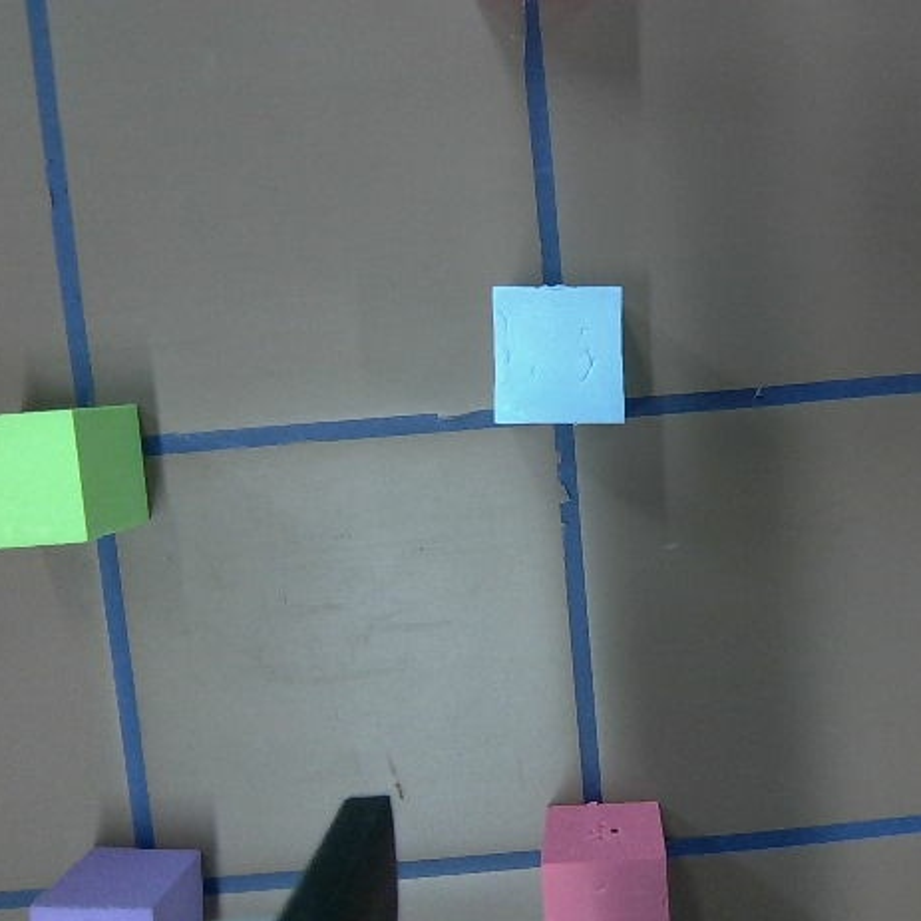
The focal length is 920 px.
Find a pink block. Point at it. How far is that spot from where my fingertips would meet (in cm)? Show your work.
Where the fingertips would meet: pixel (669, 812), depth ~ 16.0 cm
Pink block: pixel (603, 864), depth ~ 43.7 cm
Forward = object depth - fingertip depth = 43.7 - 16.0 = 27.7 cm
Right of the fingertips ~ -1.0 cm
Down from the fingertips ~ 12.4 cm
Total distance = sqrt(forward**2 + right**2 + down**2) = sqrt(27.7**2 + (-1.0)**2 + 12.4**2) = 30.4 cm
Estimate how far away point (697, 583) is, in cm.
48.4
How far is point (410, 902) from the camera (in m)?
0.50
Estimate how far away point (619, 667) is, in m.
0.49
